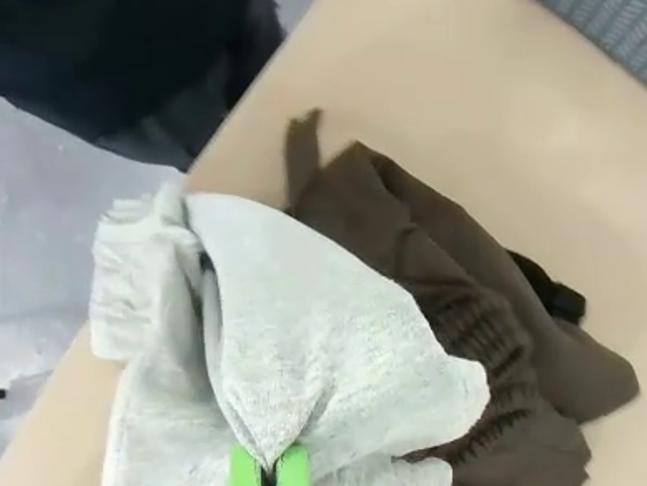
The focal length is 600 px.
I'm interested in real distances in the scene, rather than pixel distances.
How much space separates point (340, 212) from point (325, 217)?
0.012 m

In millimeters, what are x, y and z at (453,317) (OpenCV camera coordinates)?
(85, 47, 382)

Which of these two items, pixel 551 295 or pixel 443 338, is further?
pixel 551 295

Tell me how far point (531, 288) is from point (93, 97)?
0.452 metres

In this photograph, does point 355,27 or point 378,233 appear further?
point 355,27

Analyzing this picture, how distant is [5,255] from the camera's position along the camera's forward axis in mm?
1509

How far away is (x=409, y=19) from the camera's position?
1.796ft

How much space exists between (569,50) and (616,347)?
0.915 feet

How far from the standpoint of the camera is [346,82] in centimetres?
54.8

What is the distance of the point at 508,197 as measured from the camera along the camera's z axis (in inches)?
20.60

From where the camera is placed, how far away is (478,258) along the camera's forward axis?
43.0 centimetres

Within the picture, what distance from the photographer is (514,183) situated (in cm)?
52.4

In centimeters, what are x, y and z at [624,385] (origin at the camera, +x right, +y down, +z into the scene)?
(24.4, 10.8, 43.1)

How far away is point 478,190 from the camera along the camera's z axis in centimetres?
52.6

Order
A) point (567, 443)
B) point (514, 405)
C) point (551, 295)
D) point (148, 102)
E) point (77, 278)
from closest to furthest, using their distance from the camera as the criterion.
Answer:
point (514, 405)
point (567, 443)
point (551, 295)
point (148, 102)
point (77, 278)

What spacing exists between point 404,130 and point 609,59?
0.727ft

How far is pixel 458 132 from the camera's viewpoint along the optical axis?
0.533 metres

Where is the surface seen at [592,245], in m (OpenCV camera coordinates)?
(0.246, -0.001, 0.512)

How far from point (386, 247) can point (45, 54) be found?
0.344m

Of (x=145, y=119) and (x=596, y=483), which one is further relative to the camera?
(x=145, y=119)

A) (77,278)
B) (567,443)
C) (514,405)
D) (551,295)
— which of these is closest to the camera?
(514,405)

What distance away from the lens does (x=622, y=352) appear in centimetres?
50.1

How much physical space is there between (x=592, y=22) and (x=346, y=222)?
0.316 metres
